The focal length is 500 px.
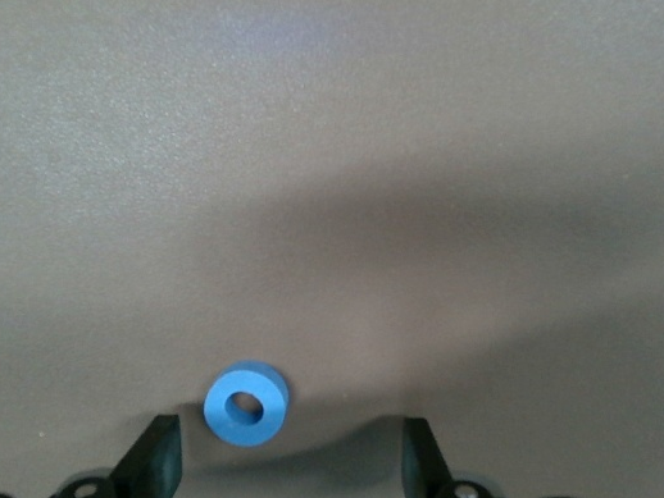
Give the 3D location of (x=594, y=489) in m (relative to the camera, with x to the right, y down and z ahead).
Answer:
(0.085, 0.078, 0.159)

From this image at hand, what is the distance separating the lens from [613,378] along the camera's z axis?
0.502 ft

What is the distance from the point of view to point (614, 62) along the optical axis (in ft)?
0.46

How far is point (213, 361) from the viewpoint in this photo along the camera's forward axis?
0.15 m

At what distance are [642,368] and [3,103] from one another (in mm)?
209

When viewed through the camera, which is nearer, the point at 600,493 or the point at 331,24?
the point at 331,24

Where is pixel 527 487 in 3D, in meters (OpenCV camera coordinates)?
(0.064, 0.078, 0.159)

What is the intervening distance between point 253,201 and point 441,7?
2.98 inches

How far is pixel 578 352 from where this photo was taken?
15.2 cm

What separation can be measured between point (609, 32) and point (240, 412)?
0.505 ft

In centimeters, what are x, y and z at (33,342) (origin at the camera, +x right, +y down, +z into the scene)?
(-9.5, 3.0, 15.5)

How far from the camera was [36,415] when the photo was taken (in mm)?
159

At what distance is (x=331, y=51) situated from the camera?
0.14 meters

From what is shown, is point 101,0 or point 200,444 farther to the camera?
point 200,444

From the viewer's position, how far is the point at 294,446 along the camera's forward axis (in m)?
0.16

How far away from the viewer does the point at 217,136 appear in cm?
14.4

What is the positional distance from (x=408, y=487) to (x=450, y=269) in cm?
6.4

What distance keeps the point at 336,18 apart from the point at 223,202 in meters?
0.06

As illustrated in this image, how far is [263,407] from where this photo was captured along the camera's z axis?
155mm
